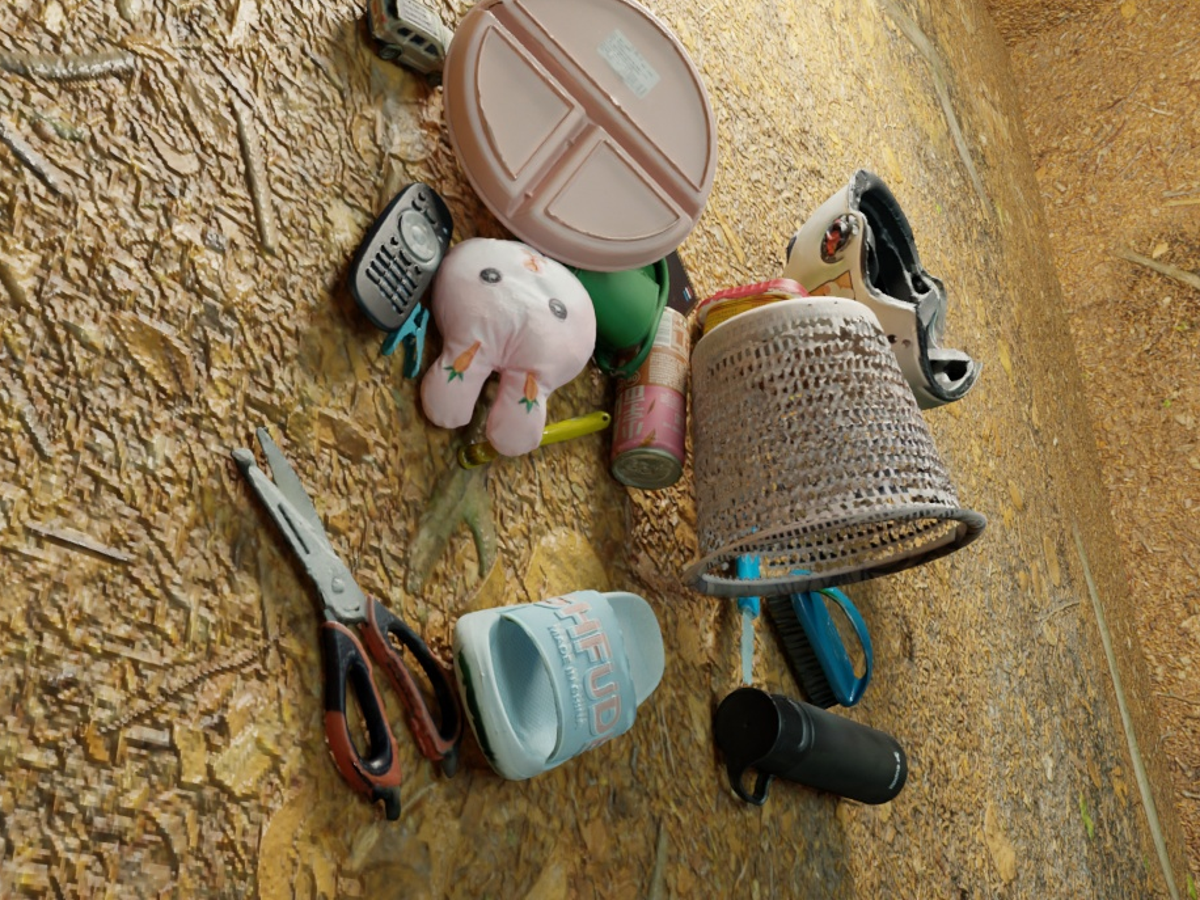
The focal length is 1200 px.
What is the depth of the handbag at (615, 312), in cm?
92.8
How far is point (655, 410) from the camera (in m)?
0.933
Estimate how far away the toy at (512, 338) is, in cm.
80.3
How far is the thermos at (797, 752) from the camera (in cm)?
102.4
